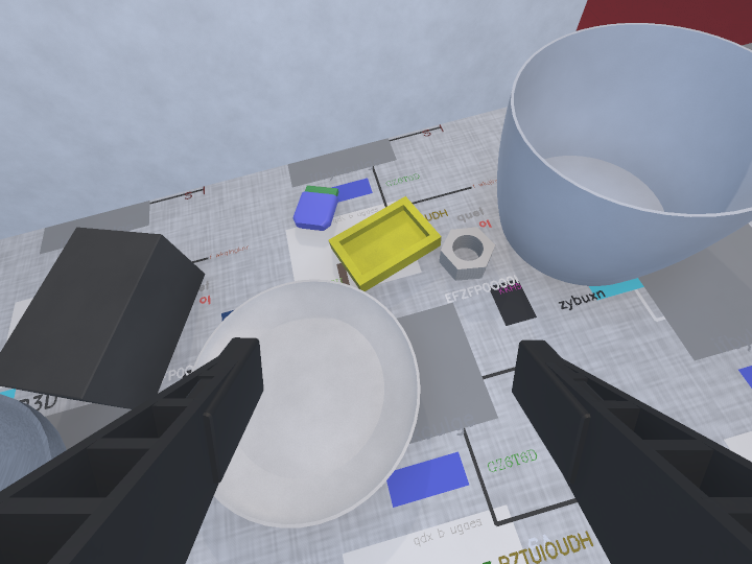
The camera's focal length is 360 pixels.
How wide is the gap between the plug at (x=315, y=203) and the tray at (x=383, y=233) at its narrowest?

2.0 cm

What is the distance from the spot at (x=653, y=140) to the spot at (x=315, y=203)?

29.6 cm

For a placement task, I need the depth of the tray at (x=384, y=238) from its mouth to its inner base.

0.8 cm

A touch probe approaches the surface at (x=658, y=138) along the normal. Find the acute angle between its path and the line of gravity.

80°

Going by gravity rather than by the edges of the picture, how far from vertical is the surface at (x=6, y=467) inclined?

84°

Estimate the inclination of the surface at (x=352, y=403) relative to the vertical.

90°

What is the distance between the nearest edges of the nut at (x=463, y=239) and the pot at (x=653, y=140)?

1.5 cm

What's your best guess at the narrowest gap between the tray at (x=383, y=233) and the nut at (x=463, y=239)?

0.5 cm

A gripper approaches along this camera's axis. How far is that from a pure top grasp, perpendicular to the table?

27°

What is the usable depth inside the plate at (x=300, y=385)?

1.4 cm

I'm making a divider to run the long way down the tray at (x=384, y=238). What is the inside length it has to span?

6.8 cm

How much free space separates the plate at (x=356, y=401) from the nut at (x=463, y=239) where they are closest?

6.3 cm

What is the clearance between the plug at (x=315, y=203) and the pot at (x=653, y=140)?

14.5 cm

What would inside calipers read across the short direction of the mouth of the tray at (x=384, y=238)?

4.0 cm

